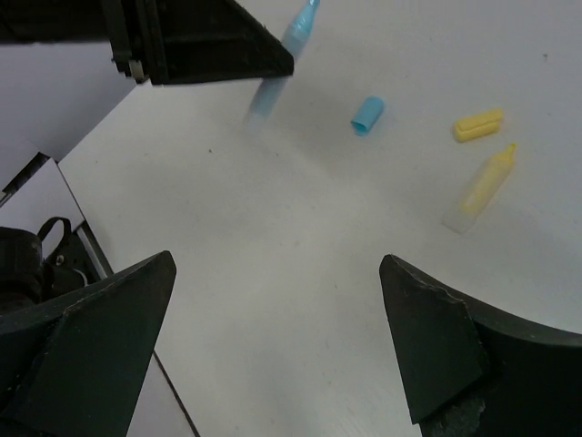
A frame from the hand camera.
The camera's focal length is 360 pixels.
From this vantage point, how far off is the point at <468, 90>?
Around 15.3 inches.
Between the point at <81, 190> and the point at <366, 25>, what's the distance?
Around 19.7 inches.
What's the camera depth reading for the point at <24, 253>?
Around 15.1 inches.
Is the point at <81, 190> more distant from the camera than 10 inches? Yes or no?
Yes.
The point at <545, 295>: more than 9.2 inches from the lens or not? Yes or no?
Yes.
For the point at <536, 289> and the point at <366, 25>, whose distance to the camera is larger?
The point at <366, 25>.
